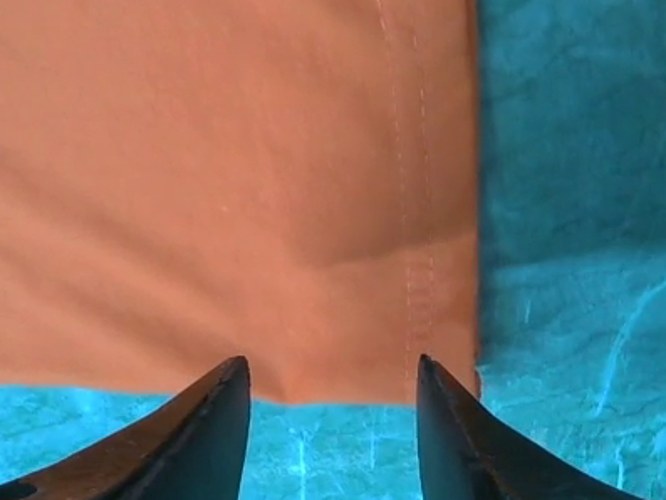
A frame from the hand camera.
Input: Could you figure out which of the spot at pixel (509, 463) and the spot at pixel (341, 490) is farther away?
Output: the spot at pixel (341, 490)
Input: So how far is the spot at pixel (166, 155) from the spot at pixel (341, 490) in mm? No need to be exact.
Output: 132 mm
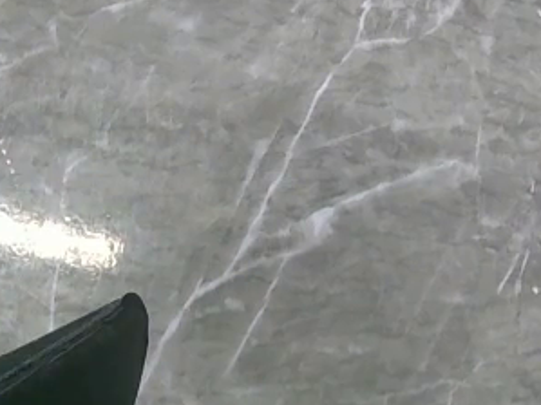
Input: So how far is the spot at pixel (46, 105) from the spot at pixel (156, 275) in mm? No need to be exact.
Output: 85 mm
